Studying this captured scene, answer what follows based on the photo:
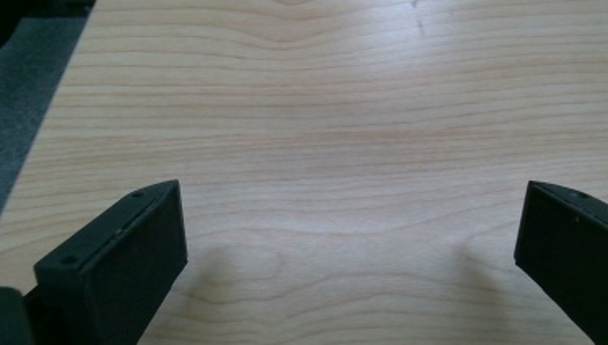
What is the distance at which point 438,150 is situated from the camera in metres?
0.123

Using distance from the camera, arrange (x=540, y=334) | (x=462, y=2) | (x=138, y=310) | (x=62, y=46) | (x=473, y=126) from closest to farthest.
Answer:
(x=138, y=310)
(x=540, y=334)
(x=473, y=126)
(x=462, y=2)
(x=62, y=46)

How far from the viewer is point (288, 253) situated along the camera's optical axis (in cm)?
10.9

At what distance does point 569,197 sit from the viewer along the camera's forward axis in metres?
0.074

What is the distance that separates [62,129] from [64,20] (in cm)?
139.6

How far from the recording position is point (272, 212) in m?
0.115

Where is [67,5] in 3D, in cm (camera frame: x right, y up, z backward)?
(-82.2, 58.0, -125.9)

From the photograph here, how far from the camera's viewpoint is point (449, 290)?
101 mm

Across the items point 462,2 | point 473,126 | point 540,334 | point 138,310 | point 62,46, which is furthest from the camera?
point 62,46

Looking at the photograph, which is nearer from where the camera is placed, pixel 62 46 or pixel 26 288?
pixel 26 288

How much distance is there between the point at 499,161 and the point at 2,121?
130.0 cm

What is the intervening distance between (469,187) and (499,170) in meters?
0.014

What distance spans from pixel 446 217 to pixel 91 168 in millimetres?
122

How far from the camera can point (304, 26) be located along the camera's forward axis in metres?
0.156

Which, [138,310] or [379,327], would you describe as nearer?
[138,310]

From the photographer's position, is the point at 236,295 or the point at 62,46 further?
the point at 62,46

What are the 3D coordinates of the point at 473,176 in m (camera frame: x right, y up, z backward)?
(0.058, -0.001, -0.118)

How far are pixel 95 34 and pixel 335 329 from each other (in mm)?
157

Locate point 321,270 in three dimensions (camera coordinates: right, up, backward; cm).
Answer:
(0.5, -3.0, -10.6)

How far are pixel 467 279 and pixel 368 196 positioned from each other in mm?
39

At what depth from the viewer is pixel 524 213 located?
8.3 cm

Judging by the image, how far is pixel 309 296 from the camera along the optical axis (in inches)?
4.02

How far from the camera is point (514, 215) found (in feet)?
0.363
